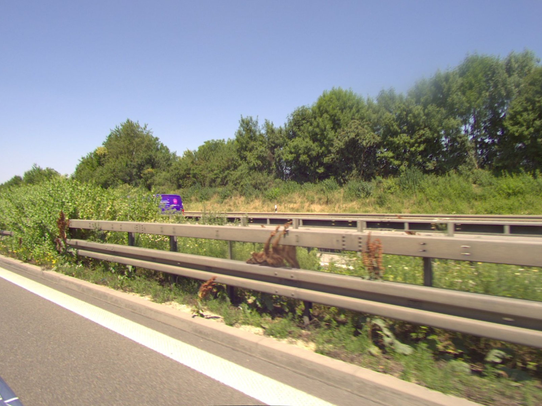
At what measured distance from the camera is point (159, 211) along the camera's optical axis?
857cm

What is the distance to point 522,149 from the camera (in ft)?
80.7

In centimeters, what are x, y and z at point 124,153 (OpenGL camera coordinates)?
(-2768, 905, -6232)

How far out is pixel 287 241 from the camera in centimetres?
394

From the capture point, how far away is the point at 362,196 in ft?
92.5

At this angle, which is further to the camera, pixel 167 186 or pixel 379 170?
pixel 167 186

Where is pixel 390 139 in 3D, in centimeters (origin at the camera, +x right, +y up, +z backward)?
(991, 516, -2880)

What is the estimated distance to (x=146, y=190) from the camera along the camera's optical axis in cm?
948

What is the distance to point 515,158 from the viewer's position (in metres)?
24.8

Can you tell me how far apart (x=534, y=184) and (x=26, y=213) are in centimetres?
2665

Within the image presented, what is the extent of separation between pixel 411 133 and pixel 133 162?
2043 inches

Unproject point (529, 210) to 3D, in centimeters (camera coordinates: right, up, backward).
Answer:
(1513, -42, -2077)

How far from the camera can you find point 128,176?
58849mm

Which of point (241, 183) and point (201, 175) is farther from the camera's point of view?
point (201, 175)

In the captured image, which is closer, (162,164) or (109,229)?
(109,229)

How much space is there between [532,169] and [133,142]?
60.2 metres

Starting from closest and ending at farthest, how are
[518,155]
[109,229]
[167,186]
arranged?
[109,229]
[518,155]
[167,186]

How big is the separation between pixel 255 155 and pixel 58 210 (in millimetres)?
33735

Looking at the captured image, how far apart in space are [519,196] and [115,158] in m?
60.0

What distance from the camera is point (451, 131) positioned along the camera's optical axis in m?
25.9

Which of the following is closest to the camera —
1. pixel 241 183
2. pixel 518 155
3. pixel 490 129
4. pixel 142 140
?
pixel 518 155

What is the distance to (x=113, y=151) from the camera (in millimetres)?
63354

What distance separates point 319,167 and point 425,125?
32.8ft
